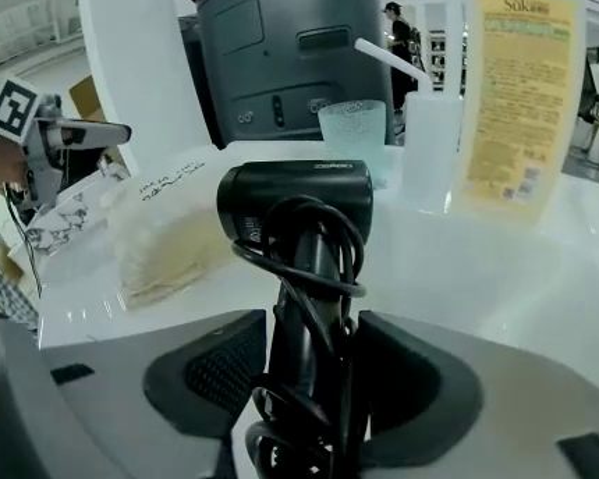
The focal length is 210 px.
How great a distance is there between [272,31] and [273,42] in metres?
0.029

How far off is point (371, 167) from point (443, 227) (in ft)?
0.344

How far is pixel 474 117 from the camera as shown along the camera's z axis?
119 mm

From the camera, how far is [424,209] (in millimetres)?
201

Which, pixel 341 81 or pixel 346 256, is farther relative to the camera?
pixel 341 81

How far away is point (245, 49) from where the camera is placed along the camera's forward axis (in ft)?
1.337

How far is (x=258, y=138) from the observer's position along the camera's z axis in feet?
1.898

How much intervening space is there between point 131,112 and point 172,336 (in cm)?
60.9

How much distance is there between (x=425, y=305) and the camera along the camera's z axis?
249 millimetres

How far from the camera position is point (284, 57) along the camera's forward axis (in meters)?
0.397

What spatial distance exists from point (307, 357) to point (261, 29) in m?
0.629

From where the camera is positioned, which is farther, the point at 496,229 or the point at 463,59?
the point at 496,229

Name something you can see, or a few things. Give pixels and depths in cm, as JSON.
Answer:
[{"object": "handle", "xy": [316, 255], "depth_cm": 11.0}, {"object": "tall black bin", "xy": [284, 24], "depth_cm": 34.0}]

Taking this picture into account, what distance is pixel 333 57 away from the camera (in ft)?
1.219

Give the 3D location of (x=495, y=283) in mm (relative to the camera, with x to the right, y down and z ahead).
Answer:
(215, 57, 181)

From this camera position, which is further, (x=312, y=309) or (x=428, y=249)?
(x=428, y=249)

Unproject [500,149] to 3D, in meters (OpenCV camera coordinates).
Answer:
(0.163, -0.068, 0.117)

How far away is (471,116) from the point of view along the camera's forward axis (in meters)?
0.121
